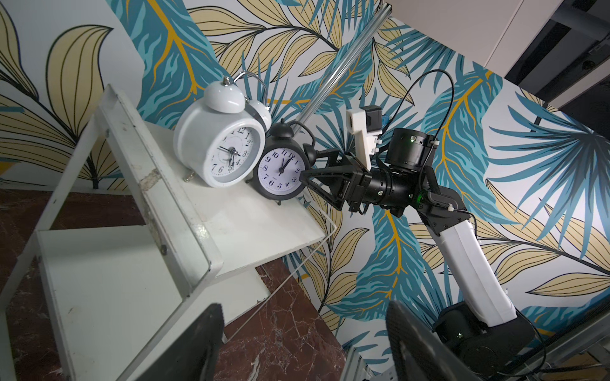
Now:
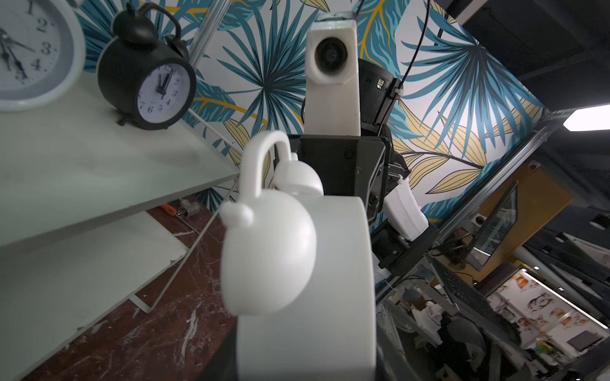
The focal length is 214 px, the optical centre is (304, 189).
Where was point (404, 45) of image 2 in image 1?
[493, 131]
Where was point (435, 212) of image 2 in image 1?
[543, 320]
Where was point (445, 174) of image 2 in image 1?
[555, 273]
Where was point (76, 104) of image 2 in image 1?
hidden
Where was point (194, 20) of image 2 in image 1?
[298, 108]
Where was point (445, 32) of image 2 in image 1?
[545, 120]
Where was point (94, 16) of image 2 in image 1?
hidden
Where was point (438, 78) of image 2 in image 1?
[538, 164]
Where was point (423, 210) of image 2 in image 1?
[524, 313]
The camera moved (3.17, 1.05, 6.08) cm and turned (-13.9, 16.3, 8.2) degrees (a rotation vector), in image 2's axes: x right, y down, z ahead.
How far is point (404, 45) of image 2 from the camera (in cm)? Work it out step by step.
Same point in image 1: (493, 131)
Lens distortion: small, but non-square pixels can throw off triangulation
Estimated depth ≈ 64.7 cm
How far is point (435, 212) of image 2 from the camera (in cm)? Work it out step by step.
Same point in image 1: (543, 320)
Lens distortion: small, but non-square pixels can throw off triangulation
Estimated depth ≈ 74.2 cm
